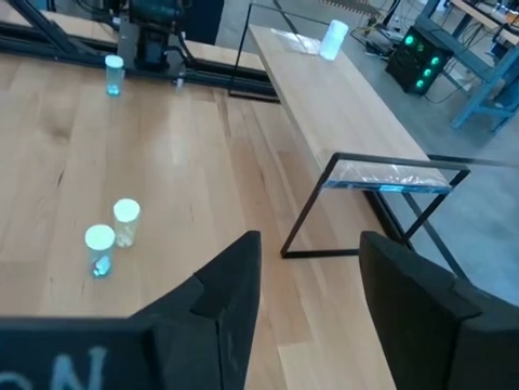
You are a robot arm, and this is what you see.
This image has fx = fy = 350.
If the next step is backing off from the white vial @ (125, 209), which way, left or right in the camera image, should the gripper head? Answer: right
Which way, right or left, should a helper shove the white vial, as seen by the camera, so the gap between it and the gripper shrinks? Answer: right
